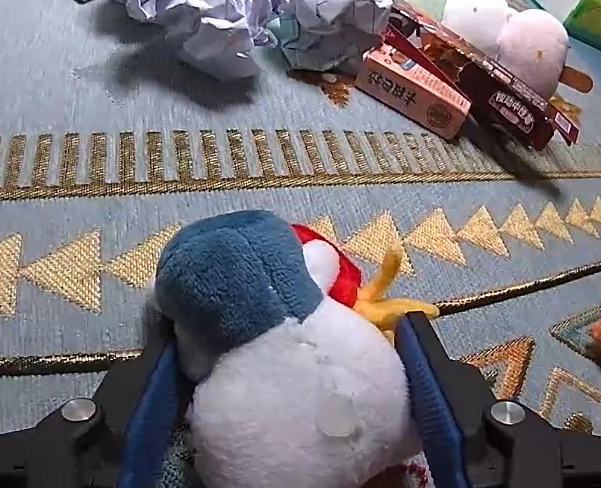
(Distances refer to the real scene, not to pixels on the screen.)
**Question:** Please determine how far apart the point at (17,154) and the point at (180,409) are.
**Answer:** approx 10.8 cm

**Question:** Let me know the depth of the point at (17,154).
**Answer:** The point at (17,154) sits about 14.4 cm away.

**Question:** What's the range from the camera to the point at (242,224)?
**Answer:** The camera is 10.8 cm from the point at (242,224).

